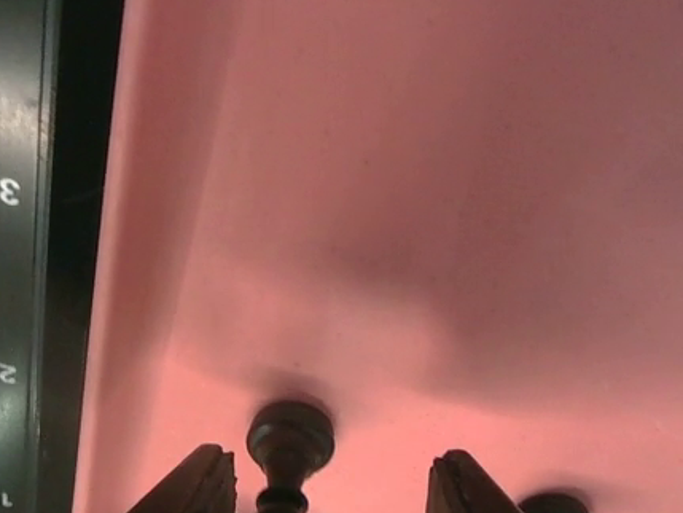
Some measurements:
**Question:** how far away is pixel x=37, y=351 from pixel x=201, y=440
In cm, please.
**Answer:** About 3.8cm.

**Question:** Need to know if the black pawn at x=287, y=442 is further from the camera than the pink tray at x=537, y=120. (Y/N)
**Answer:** Y.

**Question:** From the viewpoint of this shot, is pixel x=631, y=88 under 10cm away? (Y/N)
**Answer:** Y.

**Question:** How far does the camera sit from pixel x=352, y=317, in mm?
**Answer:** About 98mm.

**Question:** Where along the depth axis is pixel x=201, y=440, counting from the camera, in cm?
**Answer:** About 11.6cm.

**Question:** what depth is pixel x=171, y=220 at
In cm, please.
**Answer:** About 8.8cm.

